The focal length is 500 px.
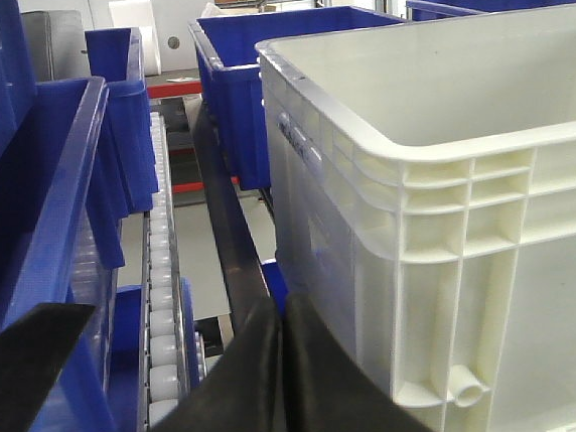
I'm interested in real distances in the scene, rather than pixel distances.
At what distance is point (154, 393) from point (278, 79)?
0.249m

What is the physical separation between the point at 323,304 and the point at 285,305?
0.269m

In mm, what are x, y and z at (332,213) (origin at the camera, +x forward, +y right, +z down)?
(290, 26, -1)

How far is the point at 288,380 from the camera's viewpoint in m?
0.100

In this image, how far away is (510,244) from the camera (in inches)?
8.94

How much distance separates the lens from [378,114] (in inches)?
19.05

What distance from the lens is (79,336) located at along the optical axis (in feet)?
0.630

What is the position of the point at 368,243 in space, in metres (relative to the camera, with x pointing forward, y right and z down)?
(0.237, 0.038, 0.013)

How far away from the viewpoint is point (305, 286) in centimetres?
43.3

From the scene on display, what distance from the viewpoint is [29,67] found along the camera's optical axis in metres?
0.485

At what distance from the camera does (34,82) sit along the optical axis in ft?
1.637

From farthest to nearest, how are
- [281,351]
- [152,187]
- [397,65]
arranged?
[152,187]
[397,65]
[281,351]

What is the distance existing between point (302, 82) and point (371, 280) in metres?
0.133

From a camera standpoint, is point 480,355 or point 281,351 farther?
point 480,355

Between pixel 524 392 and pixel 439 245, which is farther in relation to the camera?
pixel 524 392

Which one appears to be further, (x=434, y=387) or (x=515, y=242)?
(x=434, y=387)

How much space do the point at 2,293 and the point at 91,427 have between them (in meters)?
0.250

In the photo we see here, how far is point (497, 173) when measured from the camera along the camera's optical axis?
206 mm

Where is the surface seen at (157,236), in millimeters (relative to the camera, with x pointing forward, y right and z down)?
(611, -160, 25)

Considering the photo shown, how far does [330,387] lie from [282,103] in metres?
0.299

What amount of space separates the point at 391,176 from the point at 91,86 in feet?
1.317

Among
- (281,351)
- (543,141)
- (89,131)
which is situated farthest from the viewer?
(89,131)

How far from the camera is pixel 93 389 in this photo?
11.36 inches
